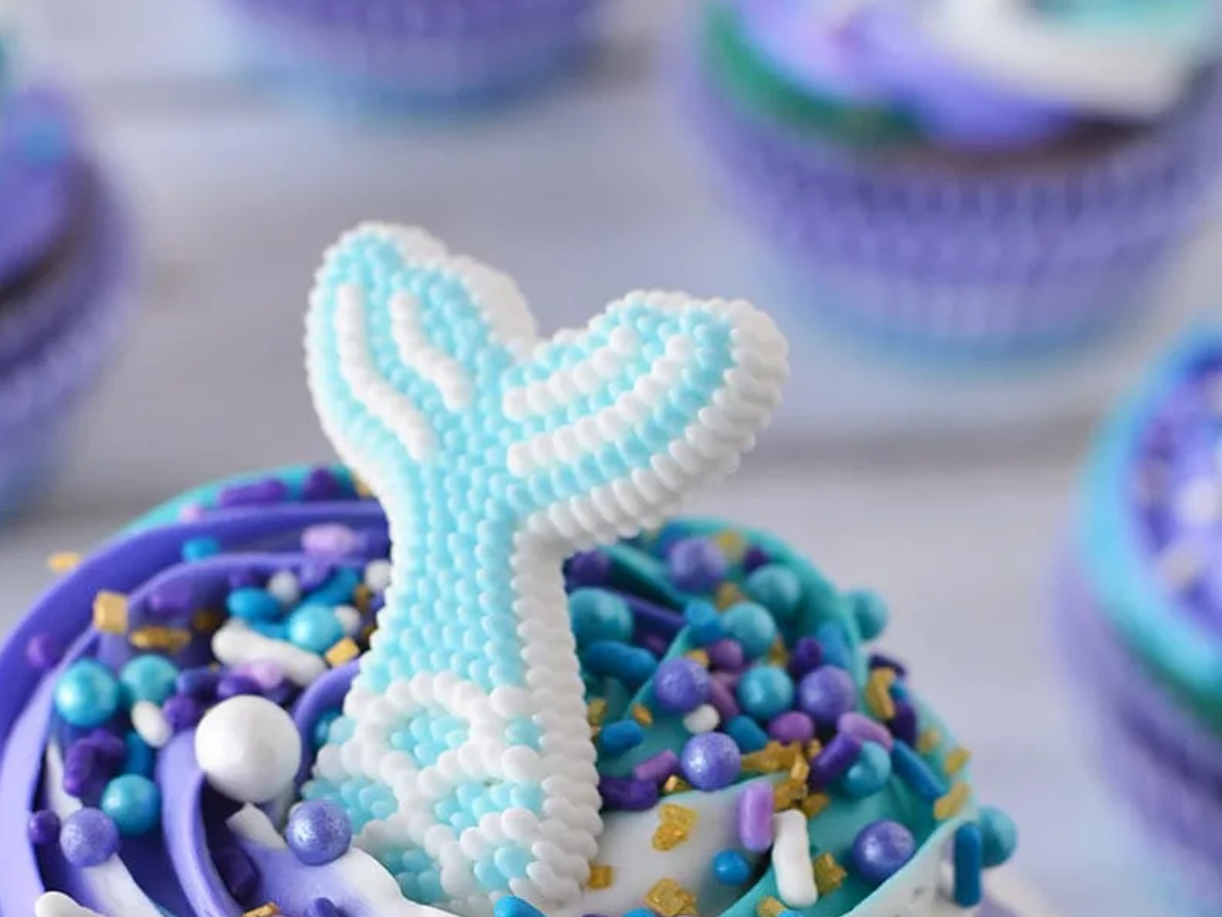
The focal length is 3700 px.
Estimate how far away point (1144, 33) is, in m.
0.410
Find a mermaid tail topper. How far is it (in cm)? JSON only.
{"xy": [500, 541], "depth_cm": 26.1}
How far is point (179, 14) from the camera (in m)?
0.509
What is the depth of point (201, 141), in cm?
48.2
